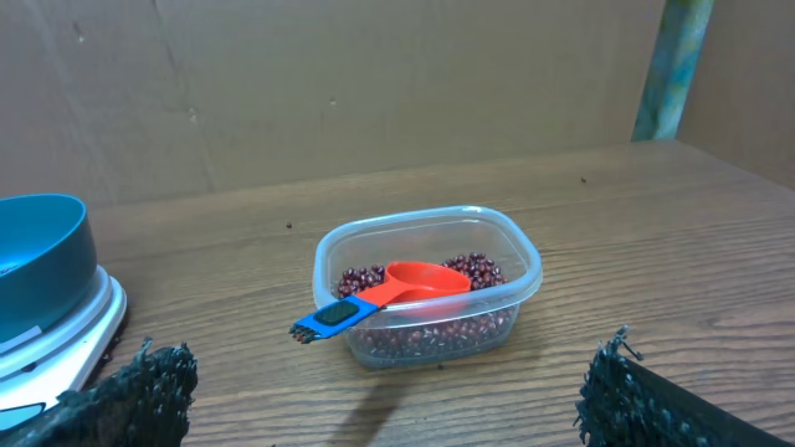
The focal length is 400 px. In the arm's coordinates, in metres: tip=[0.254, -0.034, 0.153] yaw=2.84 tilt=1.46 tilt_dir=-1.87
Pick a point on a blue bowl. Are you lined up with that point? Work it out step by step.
Blue bowl: pixel (47, 252)
Where the gripper would land if it went straight down: below the picture
Offset right in the picture ~ -0.246 m
Offset up in the picture ~ 0.162 m
Picture right, in the arm's axes = (cos(yaw), sin(yaw)) = (cos(2.84), sin(2.84)) = (-0.955, 0.297)
Picture up, in the arm's axes = (-sin(yaw), cos(yaw)) = (-0.297, -0.955)
Move = offset right * picture right + offset up * picture up = -0.246 * (-0.955, 0.297) + 0.162 * (-0.297, -0.955) = (0.187, -0.228) m
Goal = tip + move = (0.254, -0.034) + (0.187, -0.228) = (0.441, -0.262) m
Length of the move = sqrt(0.187**2 + (-0.228)**2) = 0.295 m
Lined up (within 0.02 m)? 0.295 >= 0.02, so no
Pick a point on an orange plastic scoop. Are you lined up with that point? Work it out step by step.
Orange plastic scoop: pixel (399, 291)
Where the gripper would land if it went straight down: below the picture
Offset right in the picture ~ -0.004 m
Offset up in the picture ~ 0.139 m
Picture right, in the arm's axes = (cos(yaw), sin(yaw)) = (cos(2.84), sin(2.84)) = (-0.955, 0.297)
Picture up, in the arm's axes = (-sin(yaw), cos(yaw)) = (-0.297, -0.955)
Move = offset right * picture right + offset up * picture up = -0.004 * (-0.955, 0.297) + 0.139 * (-0.297, -0.955) = (-0.037, -0.134) m
Goal = tip + move = (0.254, -0.034) + (-0.037, -0.134) = (0.217, -0.168) m
Length of the move = sqrt((-0.037)**2 + (-0.134)**2) = 0.139 m
Lined up (within 0.02 m)? 0.139 >= 0.02, so no
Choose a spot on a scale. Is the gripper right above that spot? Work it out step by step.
Scale: pixel (47, 364)
Where the gripper would land if it went straight down: below the picture
Offset right in the picture ~ -0.267 m
Offset up in the picture ~ 0.135 m
Picture right, in the arm's axes = (cos(yaw), sin(yaw)) = (cos(2.84), sin(2.84)) = (-0.955, 0.297)
Picture up, in the arm's axes = (-sin(yaw), cos(yaw)) = (-0.297, -0.955)
Move = offset right * picture right + offset up * picture up = -0.267 * (-0.955, 0.297) + 0.135 * (-0.297, -0.955) = (0.215, -0.208) m
Goal = tip + move = (0.254, -0.034) + (0.215, -0.208) = (0.469, -0.242) m
Length of the move = sqrt(0.215**2 + (-0.208)**2) = 0.299 m
Lined up (within 0.02 m)? 0.299 >= 0.02, so no
